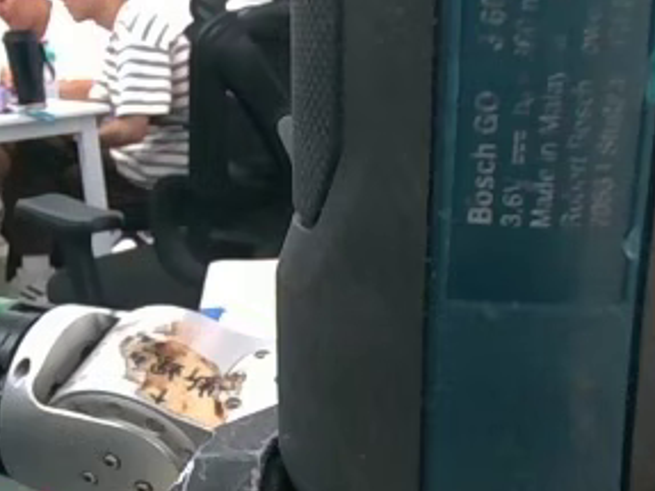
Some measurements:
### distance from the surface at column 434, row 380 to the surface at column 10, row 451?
I get 23.5 centimetres.

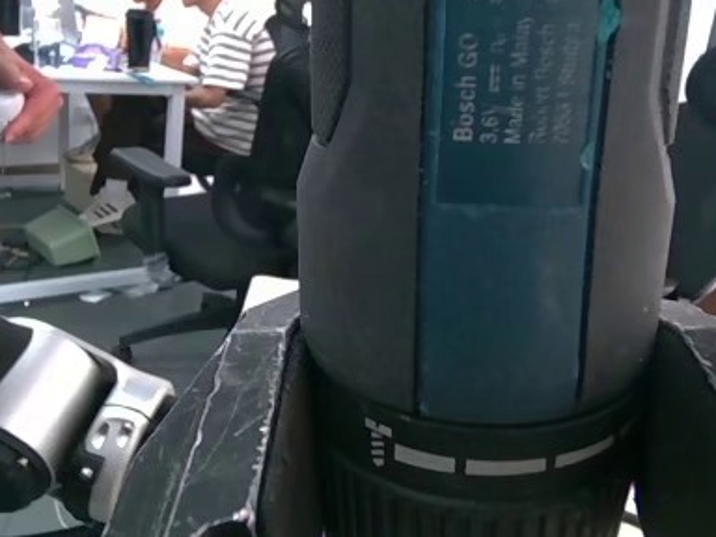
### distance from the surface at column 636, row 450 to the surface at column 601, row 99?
I get 4.2 centimetres.

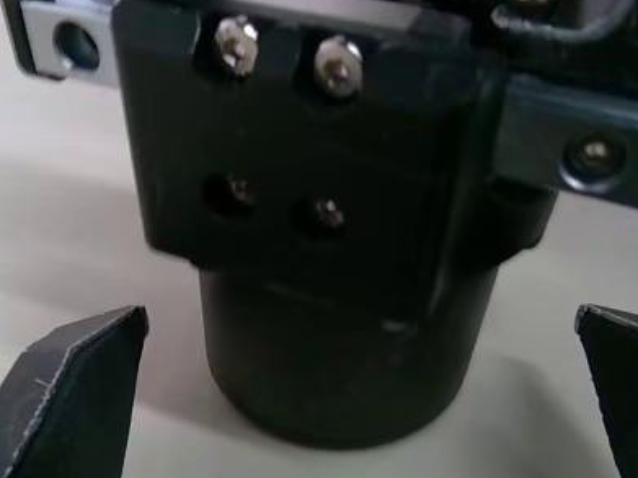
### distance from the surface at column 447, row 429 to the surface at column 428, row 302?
I get 4.7 centimetres.

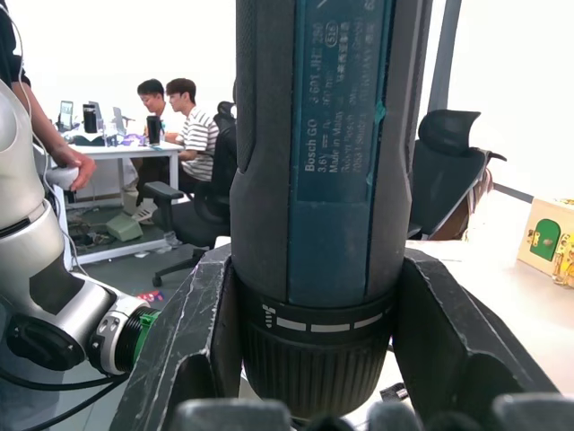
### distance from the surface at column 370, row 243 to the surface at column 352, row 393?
I get 3.9 centimetres.

